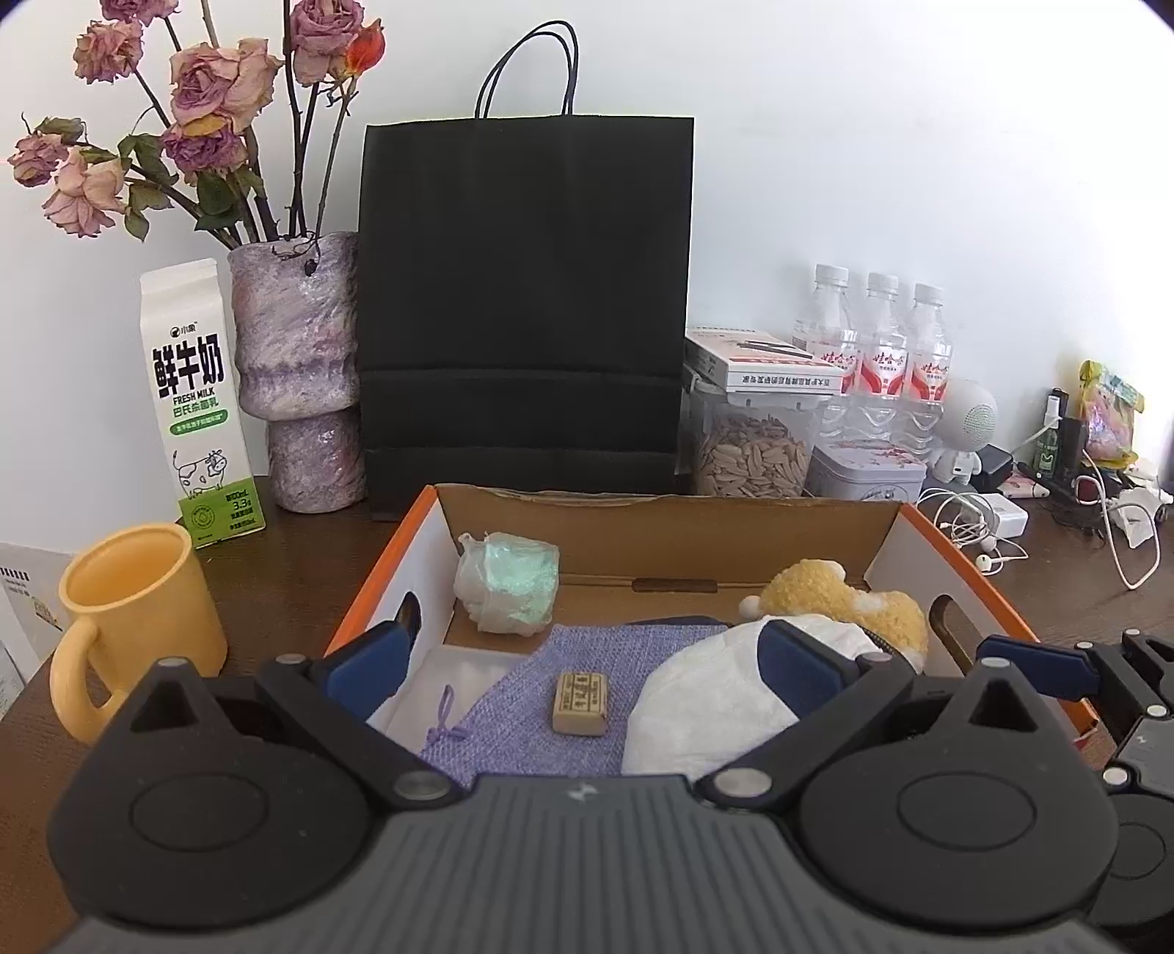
If someone who confuses left with right were asked to point at the object on the right here, which would they point at, the small tan block @ (580, 703) or the smooth yellow mug?
1) the small tan block
2) the smooth yellow mug
=> 2
After the smooth yellow mug and the woven lilac pouch trade places, the smooth yellow mug ends up on which side of where it started in the image, right or left?
1) right
2) left
=> 1
